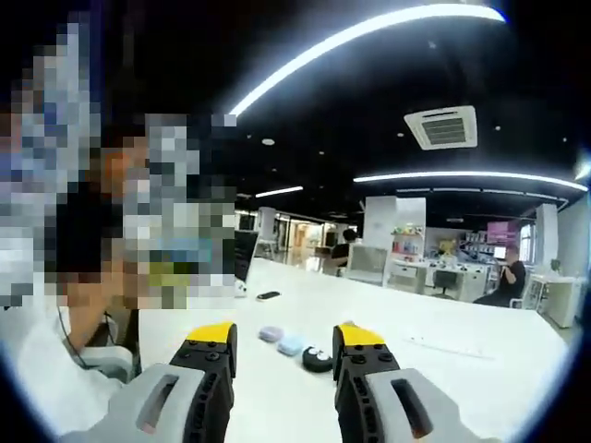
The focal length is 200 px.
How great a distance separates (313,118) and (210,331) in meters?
2.859

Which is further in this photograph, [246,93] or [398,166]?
[398,166]

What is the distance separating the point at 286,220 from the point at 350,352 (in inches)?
200.79

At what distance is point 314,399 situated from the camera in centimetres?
22.8

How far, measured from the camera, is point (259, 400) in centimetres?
21.8

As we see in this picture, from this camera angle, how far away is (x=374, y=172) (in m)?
3.679

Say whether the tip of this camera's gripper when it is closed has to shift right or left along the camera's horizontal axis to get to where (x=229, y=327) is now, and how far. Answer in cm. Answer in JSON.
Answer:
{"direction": "left", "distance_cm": 4.3}

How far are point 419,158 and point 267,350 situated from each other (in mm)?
3555

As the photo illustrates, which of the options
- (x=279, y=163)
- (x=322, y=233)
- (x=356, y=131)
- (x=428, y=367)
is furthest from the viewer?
(x=322, y=233)

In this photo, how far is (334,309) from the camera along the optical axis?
26.65 inches

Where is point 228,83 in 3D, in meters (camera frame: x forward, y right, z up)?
(1.751, -0.714, 1.811)

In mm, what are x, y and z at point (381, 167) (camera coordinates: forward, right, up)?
(3390, 1862, 1316)

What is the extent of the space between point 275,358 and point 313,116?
9.021 feet

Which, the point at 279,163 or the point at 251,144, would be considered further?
the point at 279,163

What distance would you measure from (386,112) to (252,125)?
6.594 feet

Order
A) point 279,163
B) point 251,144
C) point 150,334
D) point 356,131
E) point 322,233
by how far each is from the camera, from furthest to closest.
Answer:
point 322,233 > point 279,163 > point 251,144 > point 356,131 > point 150,334

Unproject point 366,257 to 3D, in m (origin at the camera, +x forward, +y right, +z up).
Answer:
(1.566, 0.668, -0.199)

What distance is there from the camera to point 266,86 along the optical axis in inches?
64.85

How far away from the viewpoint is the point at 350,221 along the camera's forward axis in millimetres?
5117

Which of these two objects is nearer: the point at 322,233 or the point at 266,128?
the point at 266,128

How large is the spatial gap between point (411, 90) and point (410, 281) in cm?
258.1

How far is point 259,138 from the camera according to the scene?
123.52 inches

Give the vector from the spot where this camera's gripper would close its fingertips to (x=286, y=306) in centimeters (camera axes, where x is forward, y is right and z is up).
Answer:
(54.7, -1.6, -21.1)

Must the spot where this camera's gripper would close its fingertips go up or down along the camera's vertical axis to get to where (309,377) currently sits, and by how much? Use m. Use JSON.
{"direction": "down", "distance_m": 0.212}

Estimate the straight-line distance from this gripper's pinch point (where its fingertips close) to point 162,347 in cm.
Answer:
36.8

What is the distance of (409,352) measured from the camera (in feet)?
1.145

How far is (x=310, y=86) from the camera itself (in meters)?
1.724
